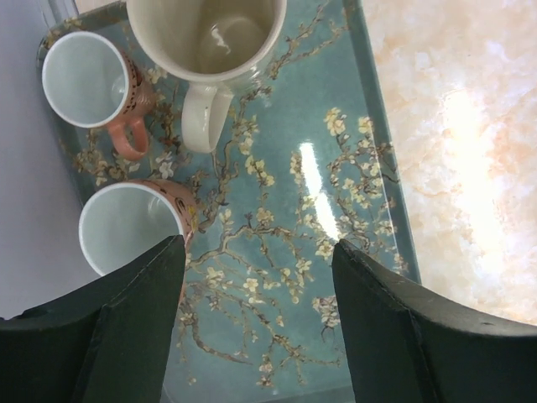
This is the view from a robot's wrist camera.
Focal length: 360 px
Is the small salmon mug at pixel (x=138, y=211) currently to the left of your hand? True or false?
True

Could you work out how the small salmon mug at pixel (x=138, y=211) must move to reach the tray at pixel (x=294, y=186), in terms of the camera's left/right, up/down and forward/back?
Right by 150 mm, up by 24 mm, forward by 10 mm

